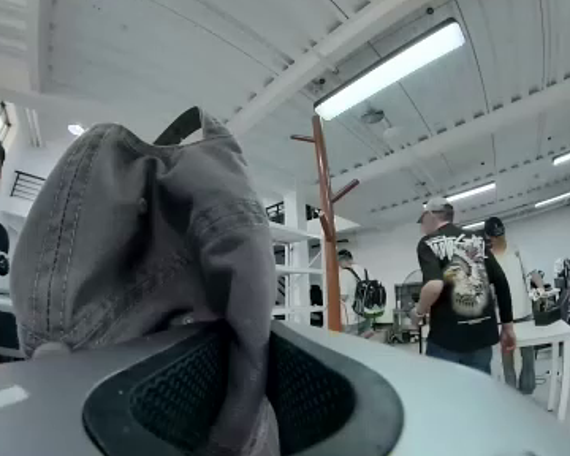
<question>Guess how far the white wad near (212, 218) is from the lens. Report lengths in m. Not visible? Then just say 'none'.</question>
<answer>none</answer>
<question>Find any pole and give the pixel. Not visible? Then just say 'none'.</question>
<answer>(330, 233)</answer>
<question>Point (440, 132) — depth? Report lengths in m.</question>
<answer>roughly 2.70 meters</answer>
